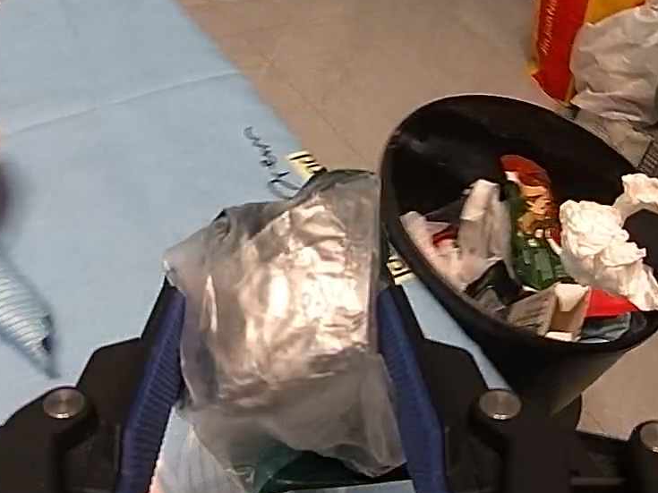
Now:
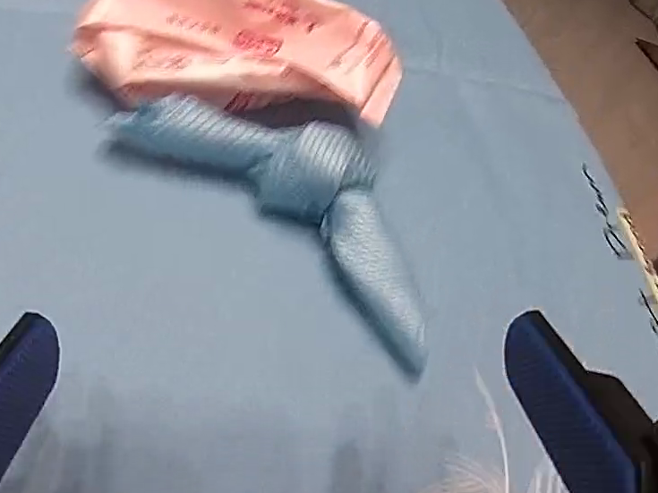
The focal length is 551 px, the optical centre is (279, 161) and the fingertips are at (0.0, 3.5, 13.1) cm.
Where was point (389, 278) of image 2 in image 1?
[8, 310]
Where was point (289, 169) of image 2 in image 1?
out of view
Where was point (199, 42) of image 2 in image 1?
out of view
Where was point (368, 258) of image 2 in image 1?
out of view
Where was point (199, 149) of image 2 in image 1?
out of view
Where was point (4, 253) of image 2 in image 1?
out of view
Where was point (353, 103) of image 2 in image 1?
out of view
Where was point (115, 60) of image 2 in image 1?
out of view
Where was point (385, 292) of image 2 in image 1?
[7, 321]
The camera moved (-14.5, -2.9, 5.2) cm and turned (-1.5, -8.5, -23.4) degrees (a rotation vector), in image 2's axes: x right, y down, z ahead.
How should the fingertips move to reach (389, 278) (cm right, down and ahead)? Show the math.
Match in image 1: (8, 310)
Lens distortion: too large to triangulate
Depth by eye ≈ 19.2 cm
Right of the camera ≈ 4.0 cm
Down from the camera ≈ 4.2 cm
From the fingertips = (right, down, depth) − fingertips = (4.0, 4.2, 19.2) − (0.0, 3.5, 13.1) = (4.0, 0.7, 6.1) cm
Is that point where the fingertips would close? no
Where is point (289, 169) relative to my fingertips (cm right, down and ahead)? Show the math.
Match in image 1: out of view, so can't triangulate
Depth by eye ≈ 20.2 cm
Right of the camera = (x − centre x) × depth / focal length = (289 − 279) × 20.2 / 551 = 0.4 cm
Down from the camera = (y − centre y) × depth / focal length = (169 − 161) × 20.2 / 551 = 0.3 cm
From the fingertips = (right, down, depth) − fingertips = (0.4, 0.3, 20.2) − (0.0, 3.5, 13.1) = (0.4, -3.2, 7.1) cm
Is that point where the fingertips would close? no
